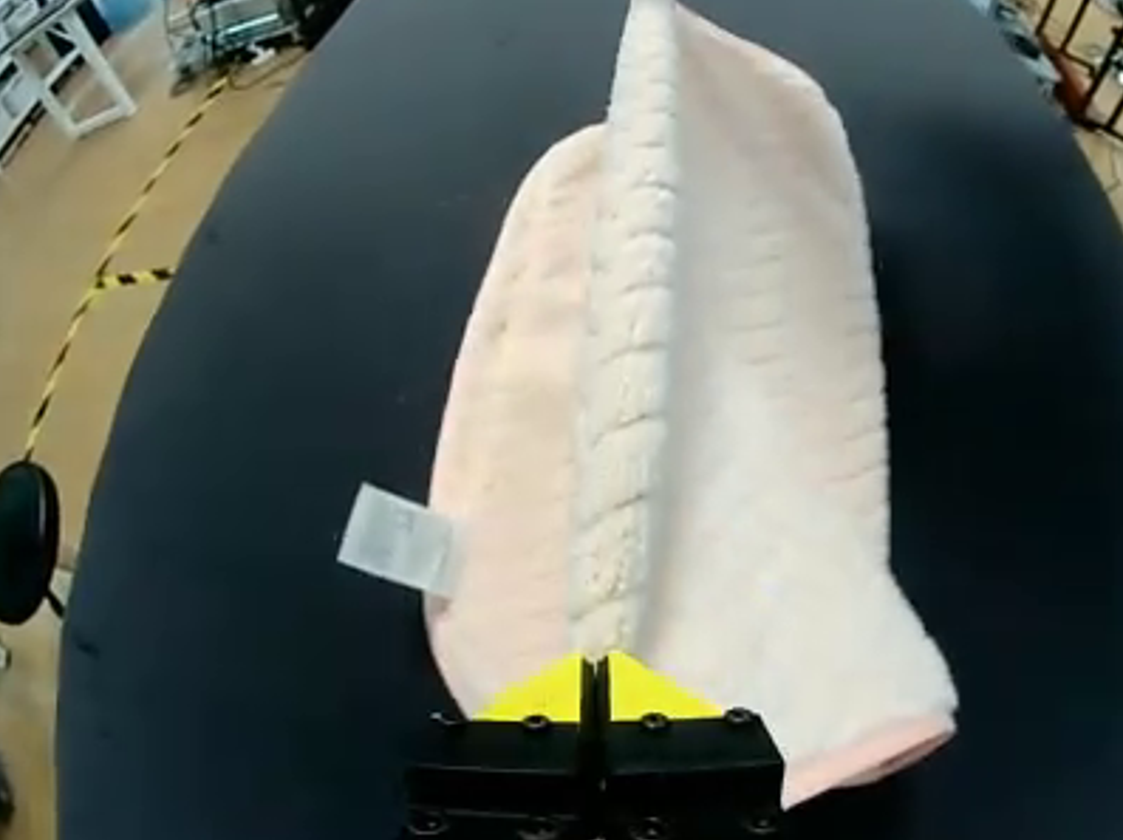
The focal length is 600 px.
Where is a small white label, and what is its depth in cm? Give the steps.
Position in the image: (400, 538)
Endpoints: (390, 581), (420, 504)
Size in pixels = sqrt((420 - 390)^2 + (581 - 504)^2) = 83 px
Physical size: about 3.4 cm
Depth = focal length * physical size / size in pixels = 600 * 3.4 / 83 = 24.6 cm
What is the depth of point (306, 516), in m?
0.252
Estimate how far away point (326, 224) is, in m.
0.325
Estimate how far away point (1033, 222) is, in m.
0.297
